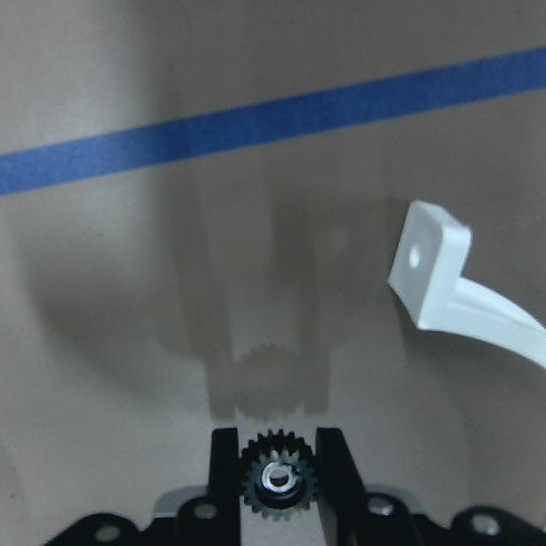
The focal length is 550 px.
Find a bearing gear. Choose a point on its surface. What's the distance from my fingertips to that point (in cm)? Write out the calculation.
Where the fingertips would meet: at (276, 462), depth ≈ 16.0 cm
Bearing gear: at (280, 481), depth ≈ 14.7 cm
Ahead = object depth - fingertip depth = 14.7 - 16.0 = -1.3 cm
Right of the fingertips ≈ 0.0 cm
Down from the fingertips ≈ 0.0 cm
Total distance = sqrt(ahead^2 + right^2 + down^2) = sqrt((-1.3)^2 + 0.0^2 + 0.0^2) = 1.3 cm
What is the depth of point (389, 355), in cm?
16.3
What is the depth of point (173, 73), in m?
0.133
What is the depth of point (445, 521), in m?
0.187
